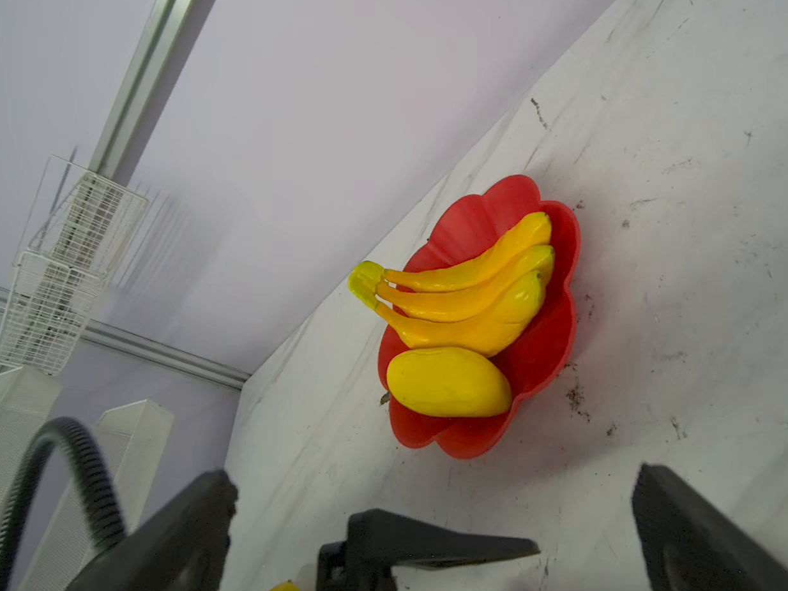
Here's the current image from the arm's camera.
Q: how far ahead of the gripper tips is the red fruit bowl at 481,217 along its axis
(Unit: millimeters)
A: 364 millimeters
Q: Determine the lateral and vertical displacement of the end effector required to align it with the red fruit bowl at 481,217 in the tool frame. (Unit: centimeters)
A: right by 6.2 centimeters, down by 9.8 centimeters
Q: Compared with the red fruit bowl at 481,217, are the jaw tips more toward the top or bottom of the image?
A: bottom
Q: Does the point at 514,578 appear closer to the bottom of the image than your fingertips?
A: yes
